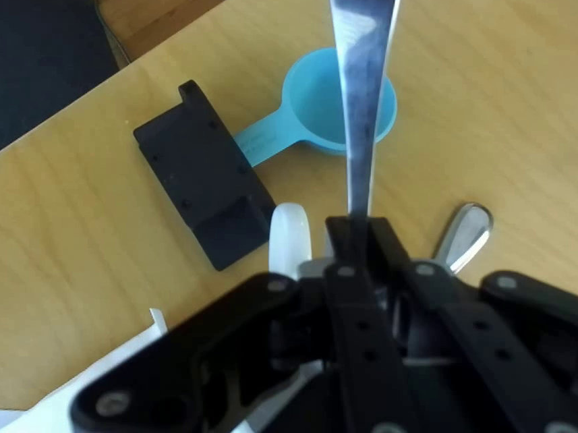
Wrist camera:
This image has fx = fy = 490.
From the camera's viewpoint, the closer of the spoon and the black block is the spoon.
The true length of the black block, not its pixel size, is 9.9cm.
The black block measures 4.5cm across.
